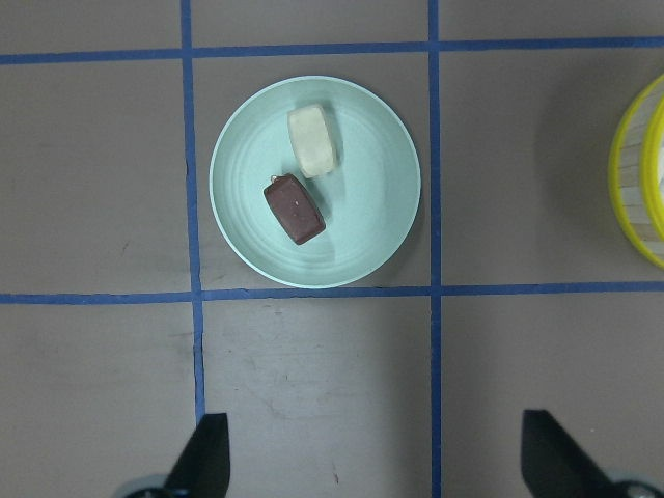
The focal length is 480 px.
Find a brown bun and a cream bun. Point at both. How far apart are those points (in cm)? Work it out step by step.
Brown bun: at (294, 208), depth ≈ 43.3 cm
Cream bun: at (312, 141), depth ≈ 42.8 cm
Gap across the image ≈ 6.1 cm
Depth gap = 43.3 - 42.8 = 0.5 cm
Distance = √(gap across the image² + depth gap²) = √(6.1² + 0.5²) = 6.1 cm
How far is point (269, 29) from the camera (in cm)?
46.6
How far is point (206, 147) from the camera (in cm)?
47.5
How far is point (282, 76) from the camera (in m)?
0.469
